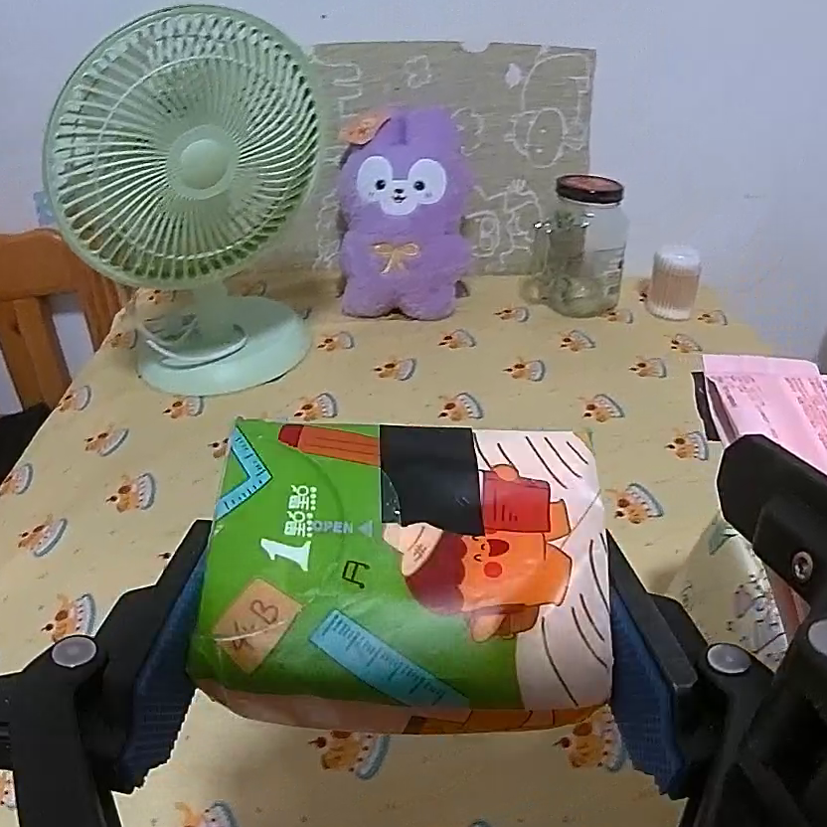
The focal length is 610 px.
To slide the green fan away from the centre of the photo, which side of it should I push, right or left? right
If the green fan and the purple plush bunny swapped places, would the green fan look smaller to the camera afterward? yes
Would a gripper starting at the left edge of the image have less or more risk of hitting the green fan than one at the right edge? more
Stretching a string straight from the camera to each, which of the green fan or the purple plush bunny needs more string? the purple plush bunny
